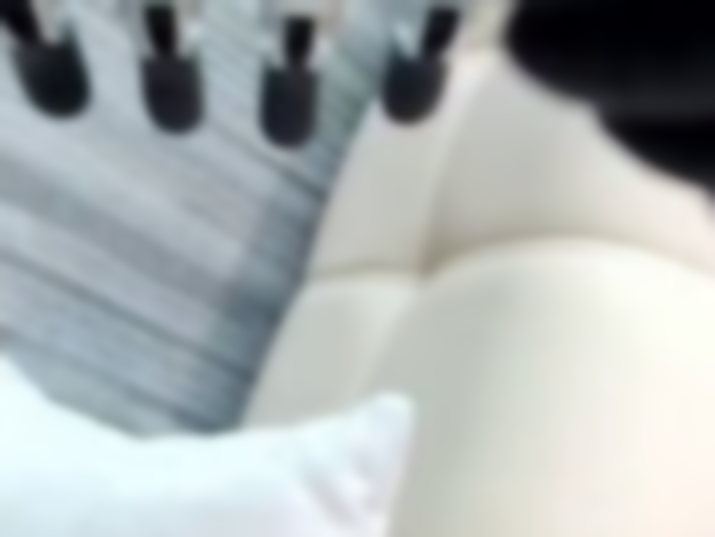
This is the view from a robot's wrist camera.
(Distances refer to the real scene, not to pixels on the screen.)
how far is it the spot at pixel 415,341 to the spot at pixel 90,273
26.4 cm
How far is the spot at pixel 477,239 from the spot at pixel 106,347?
29.1 cm
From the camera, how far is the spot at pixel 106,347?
57.7 cm
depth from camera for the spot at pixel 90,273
57.5 cm
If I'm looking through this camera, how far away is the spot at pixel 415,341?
45.4 cm
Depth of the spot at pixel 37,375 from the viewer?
54.5 cm
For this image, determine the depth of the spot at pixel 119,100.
60.1 cm
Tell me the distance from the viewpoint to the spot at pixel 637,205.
41.1 cm
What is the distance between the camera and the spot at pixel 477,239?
46.2 cm
